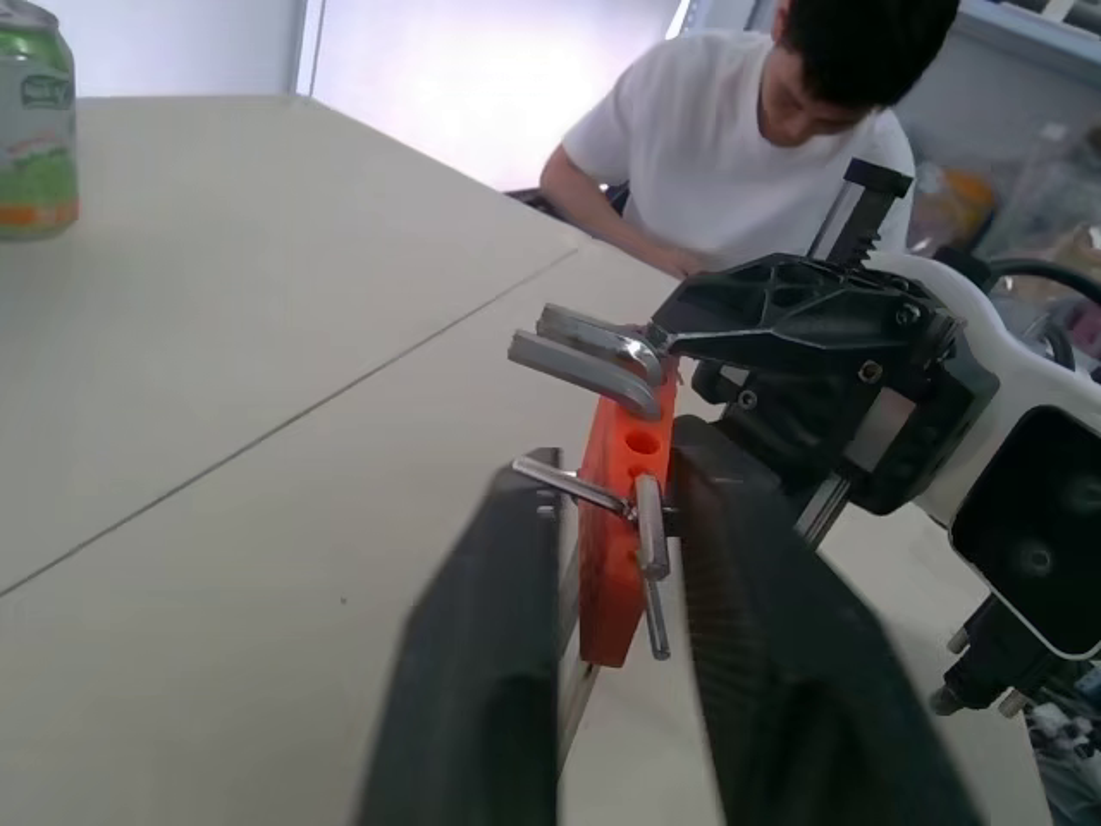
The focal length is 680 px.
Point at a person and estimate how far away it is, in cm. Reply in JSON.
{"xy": [757, 140], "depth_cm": 84.8}
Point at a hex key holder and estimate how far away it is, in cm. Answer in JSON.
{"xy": [618, 518], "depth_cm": 9.2}
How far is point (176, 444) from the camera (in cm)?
28.7
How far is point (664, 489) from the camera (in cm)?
9.5
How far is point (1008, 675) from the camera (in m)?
0.16
